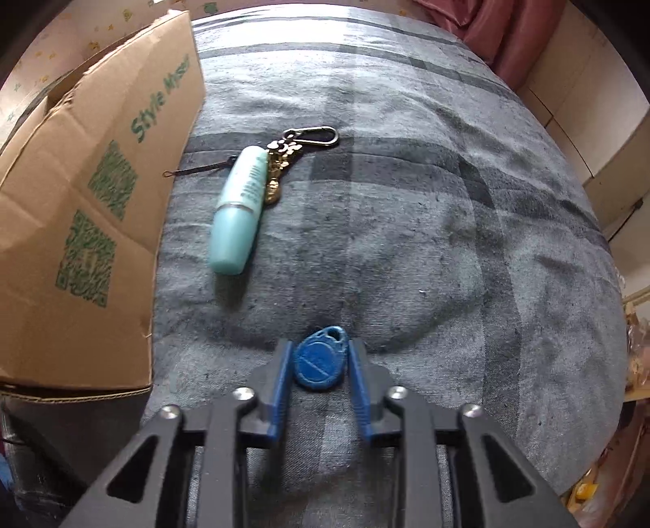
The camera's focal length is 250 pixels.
How far apart, point to point, are the pale teal tube seen at (238, 211) and the surface at (286, 73)?
(1) 23 cm
(2) 38 cm
Answer: (1)
nearer the camera? the pale teal tube seen at (238, 211) or the carabiner seen at (303, 140)
(1) the pale teal tube
(2) the carabiner
Answer: (1)
I'd like to know the distance between the grey plaid bed cover seen at (447, 228) and the carabiner seen at (303, 140).
(1) 12 cm
(2) 7 cm
Answer: (1)
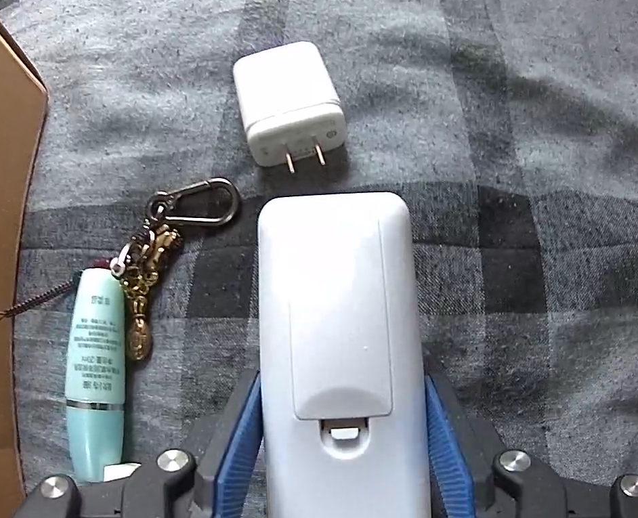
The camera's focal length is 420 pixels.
How far apart, point to point, are the surface at (595, 450) and the remote seen at (343, 400)?
(1) 7 cm
(2) 11 cm
(3) 17 cm
Answer: (2)
nearer the camera? the remote seen at (343, 400) or the surface at (148, 412)
(1) the remote seen at (343, 400)
(2) the surface at (148, 412)
Answer: (1)
I'd like to know the distance between the surface at (90, 168) and the surface at (590, 219).
(1) 47 cm
(2) 24 cm
Answer: (2)
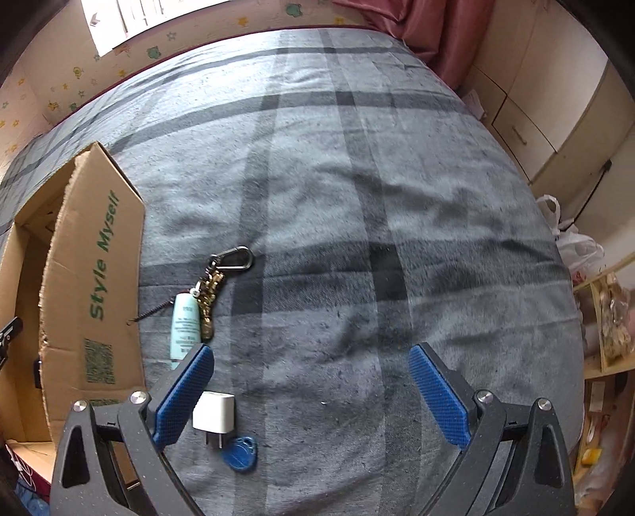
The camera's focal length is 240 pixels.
How far apart, point to point, are the surface at (364, 401) and the mint green tube seen at (184, 325)?
(1) 15 cm
(2) 29 cm
(3) 58 cm
Answer: (1)
nearer the camera? the blue key fob seen at (240, 453) or the carabiner seen at (250, 258)
(1) the blue key fob
(2) the carabiner
Answer: (1)
I'd like to know the distance between the blue key fob seen at (240, 453) and the surface at (345, 250).
(1) 19 cm
(2) 26 cm
(3) 37 cm
(4) 52 cm
Answer: (1)
